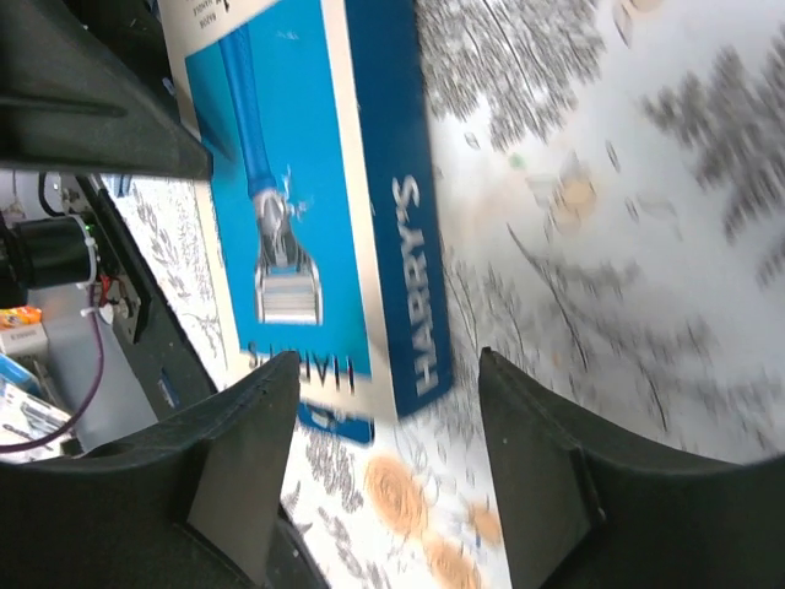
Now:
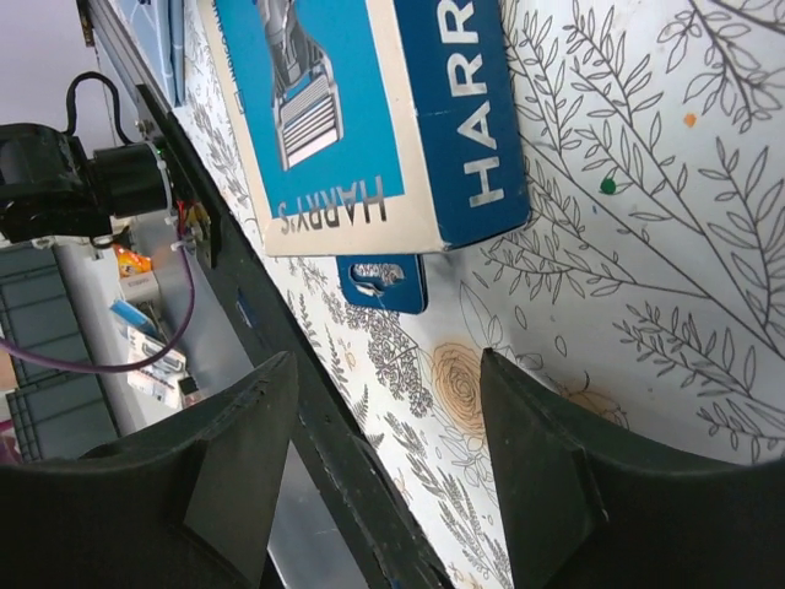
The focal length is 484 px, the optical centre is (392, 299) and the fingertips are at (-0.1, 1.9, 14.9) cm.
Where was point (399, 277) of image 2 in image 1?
[351, 418]
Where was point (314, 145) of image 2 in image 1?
[293, 318]
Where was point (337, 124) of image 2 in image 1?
[318, 314]
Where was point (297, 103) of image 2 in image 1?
[281, 282]
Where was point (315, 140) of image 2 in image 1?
[295, 315]
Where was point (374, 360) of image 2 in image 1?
[311, 461]
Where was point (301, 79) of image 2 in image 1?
[287, 267]
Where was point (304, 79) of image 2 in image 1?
[291, 269]
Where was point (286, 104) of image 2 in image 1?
[269, 278]
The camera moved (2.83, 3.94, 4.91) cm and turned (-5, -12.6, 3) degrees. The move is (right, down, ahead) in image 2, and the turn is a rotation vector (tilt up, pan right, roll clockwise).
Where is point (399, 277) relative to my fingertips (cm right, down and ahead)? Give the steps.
In image 1: (351, 418)
Lens distortion: small
With the camera's turn undone = (351, 418) rotated by (5, 12.6, -3) degrees = (463, 374)
Parallax in y = 374 - 277 = 97 px
Pixels from centre = 374 - 299 = 75 px
Depth = (focal length * move down - pixels from centre * move ahead) / parallax = (484 * 3.94 - 75 * 4.91) / 97 = (1906.96 - 368.25) / 97 = 1538.71 / 97 = 15.9 cm
Right of the camera = (x - centre x) * depth / focal length = (399 - 392) * 15.9 / 484 = 0.2 cm
Down from the camera = (y - centre y) * depth / focal length = (277 - 299) * 15.9 / 484 = -0.7 cm
Offset = (right, down, depth) - fingertips = (0.2, -0.7, 15.9) - (-0.1, 1.9, 14.9) = (0.3, -2.6, 1.0) cm
Is that point where the fingertips would close? no
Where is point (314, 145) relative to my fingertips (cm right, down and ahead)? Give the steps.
In image 1: (293, 318)
Lens distortion: small
With the camera's turn undone = (293, 318) rotated by (5, 12.6, -3) degrees = (401, 278)
Parallax in y = 278 - 145 = 133 px
Pixels from centre = 278 - 299 = -21 px
Depth = (focal length * move down - pixels from centre * move ahead) / parallax = (484 * 3.94 - (-21) * 4.91) / 133 = (1906.96 - (-103.11)) / 133 = 2010.07 / 133 = 15.1 cm
Right of the camera = (x - centre x) * depth / focal length = (314 - 392) * 15.1 / 484 = -2.4 cm
Down from the camera = (y - centre y) * depth / focal length = (145 - 299) * 15.1 / 484 = -4.8 cm
Offset = (right, down, depth) - fingertips = (-2.4, -4.8, 15.1) - (-0.1, 1.9, 14.9) = (-2.3, -6.7, 0.2) cm
Is that point where the fingertips would close? no
